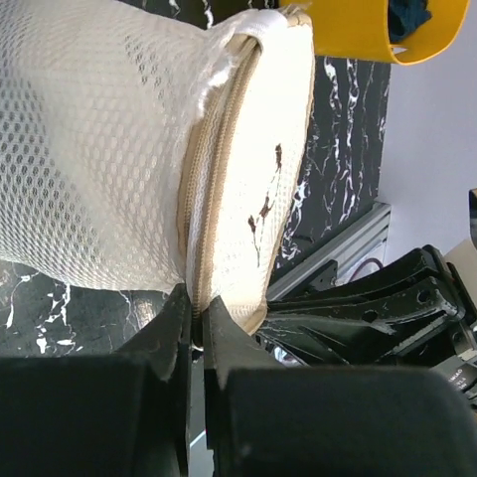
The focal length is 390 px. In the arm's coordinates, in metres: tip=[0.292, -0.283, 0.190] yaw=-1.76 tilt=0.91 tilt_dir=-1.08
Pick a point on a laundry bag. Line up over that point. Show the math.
Laundry bag: at (107, 144)
Where the gripper would land: (22, 206)
Gap right in the image ≈ -0.017 m (measured in the arm's xy plane; from this camera angle, the point appears right of the landing spot)
Gap up in the image ≈ 0.055 m
Image right, in the arm's axes = (cos(yaw), sin(yaw)) = (cos(-1.76), sin(-1.76)) = (-0.188, -0.982)
Image up, in the arm's axes = (-sin(yaw), cos(yaw)) = (0.982, -0.188)
Move = gap right · image right + gap up · image up = -0.017 · (-0.188, -0.982) + 0.055 · (0.982, -0.188) = (0.057, 0.006) m
Target = tip + move = (0.292, -0.283) + (0.057, 0.006) = (0.349, -0.277) m
Length of the move = √(0.057² + 0.006²) = 0.057 m
Lined up before moving (within 0.02 m)? 0.057 ≥ 0.02, so no
